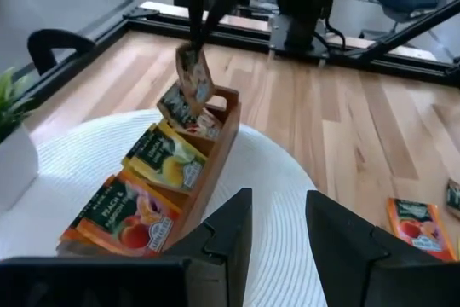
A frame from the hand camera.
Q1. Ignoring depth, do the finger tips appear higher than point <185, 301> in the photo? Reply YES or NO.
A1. YES

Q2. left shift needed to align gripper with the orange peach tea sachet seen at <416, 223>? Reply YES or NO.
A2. NO

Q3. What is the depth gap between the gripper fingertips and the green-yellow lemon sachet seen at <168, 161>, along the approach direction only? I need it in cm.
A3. about 16.3 centimeters

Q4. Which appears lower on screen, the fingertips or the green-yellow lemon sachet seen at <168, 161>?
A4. the fingertips

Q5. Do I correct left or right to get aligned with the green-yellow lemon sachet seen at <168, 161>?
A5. left

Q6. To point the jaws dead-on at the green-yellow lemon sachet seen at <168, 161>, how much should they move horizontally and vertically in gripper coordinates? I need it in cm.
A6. left 10.3 centimeters / down 4.5 centimeters

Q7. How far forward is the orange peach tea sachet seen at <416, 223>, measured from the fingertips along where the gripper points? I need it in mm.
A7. about 178 millimeters

